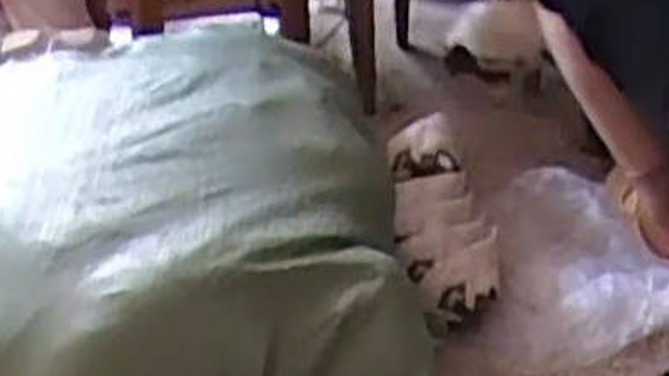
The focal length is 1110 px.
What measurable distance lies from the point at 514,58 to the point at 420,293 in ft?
1.842

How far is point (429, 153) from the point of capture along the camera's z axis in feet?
5.273

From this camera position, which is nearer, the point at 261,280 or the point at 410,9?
the point at 261,280

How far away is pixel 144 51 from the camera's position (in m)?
1.622

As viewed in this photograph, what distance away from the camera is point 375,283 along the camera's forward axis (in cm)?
117.8

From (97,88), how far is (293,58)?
1.027 feet

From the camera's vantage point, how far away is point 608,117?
1.372 meters

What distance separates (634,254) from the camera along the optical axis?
1.429m

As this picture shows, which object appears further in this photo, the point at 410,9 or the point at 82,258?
the point at 410,9

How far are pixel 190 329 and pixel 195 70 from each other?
51.1 cm

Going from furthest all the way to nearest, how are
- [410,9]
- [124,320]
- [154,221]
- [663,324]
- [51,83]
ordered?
[410,9], [51,83], [663,324], [154,221], [124,320]

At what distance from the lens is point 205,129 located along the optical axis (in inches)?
53.04

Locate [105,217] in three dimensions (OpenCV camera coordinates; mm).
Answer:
(-232, 31, 1161)

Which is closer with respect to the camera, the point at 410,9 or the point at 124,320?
the point at 124,320

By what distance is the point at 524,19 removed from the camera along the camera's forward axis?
5.352 feet

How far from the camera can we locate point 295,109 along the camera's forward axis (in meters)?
1.412

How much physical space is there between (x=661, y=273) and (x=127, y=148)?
2.211 feet

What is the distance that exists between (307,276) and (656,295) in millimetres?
488

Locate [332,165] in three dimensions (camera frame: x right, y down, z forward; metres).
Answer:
(-0.001, -0.027, 1.320)

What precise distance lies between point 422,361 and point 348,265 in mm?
158

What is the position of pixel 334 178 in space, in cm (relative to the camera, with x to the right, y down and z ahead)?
(0.1, -1.0, 129.5)

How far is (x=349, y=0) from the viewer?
2581mm

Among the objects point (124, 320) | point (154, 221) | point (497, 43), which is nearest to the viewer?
point (124, 320)
